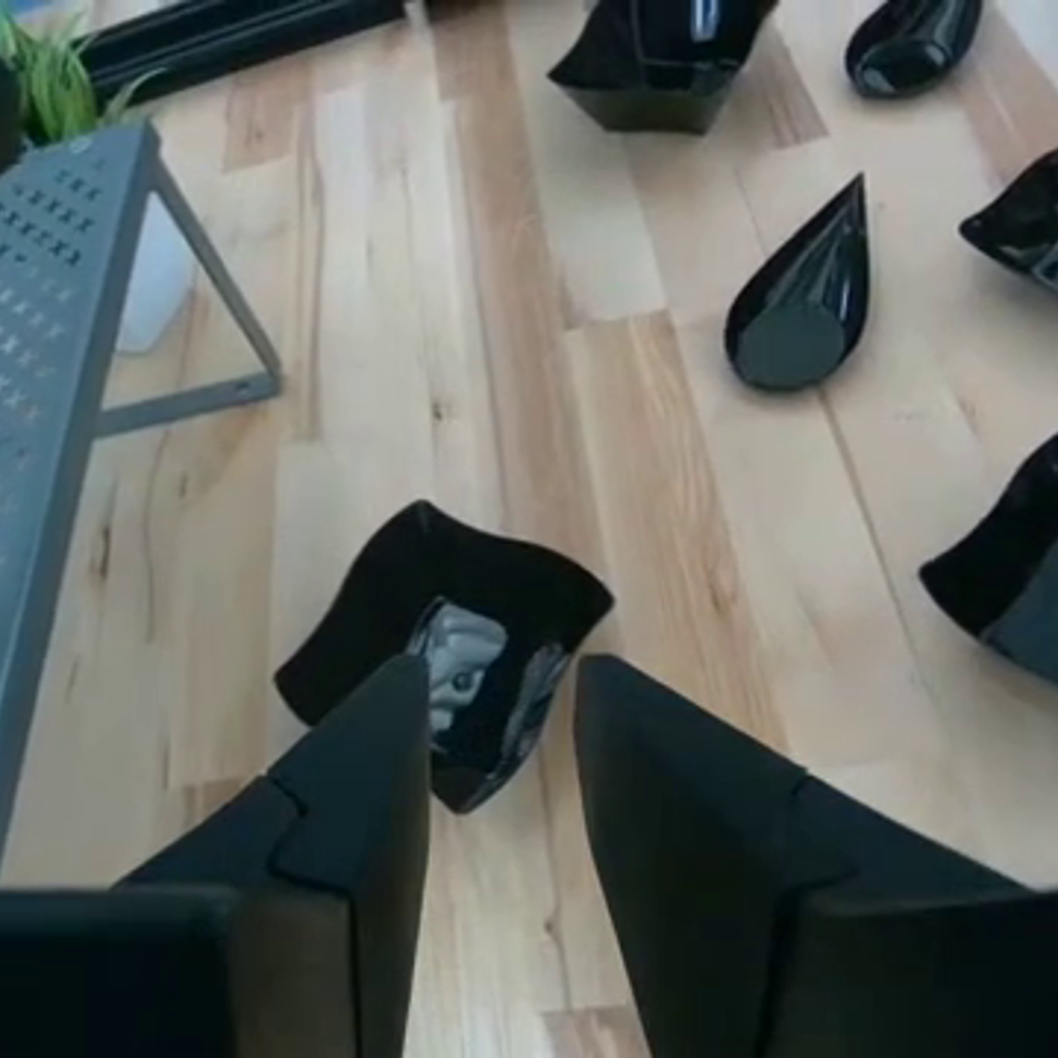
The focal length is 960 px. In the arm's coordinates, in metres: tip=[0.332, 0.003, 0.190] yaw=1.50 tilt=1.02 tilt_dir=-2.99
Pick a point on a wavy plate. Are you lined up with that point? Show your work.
Wavy plate: at (448, 636)
Going straight down, the gripper lands at: (702, 1009)
Gap right in the image ≈ -0.066 m
Gap up in the image ≈ 0.123 m
Image right, in the arm's axes = (cos(yaw), sin(yaw)) = (cos(1.50), sin(1.50)) = (0.071, 0.997)
Image up, in the arm's axes = (-sin(yaw), cos(yaw)) = (-0.997, 0.071)
Move = gap right × image right + gap up × image up = -0.066 × (0.071, 0.997) + 0.123 × (-0.997, 0.071) = (-0.127, -0.057) m
Target = tip + move = (0.332, 0.003) + (-0.127, -0.057) = (0.205, -0.054) m
Length of the move = √((-0.127)² + (-0.057)²) = 0.139 m
Lined up (within 0.02 m)? 0.139 ≥ 0.02, so no
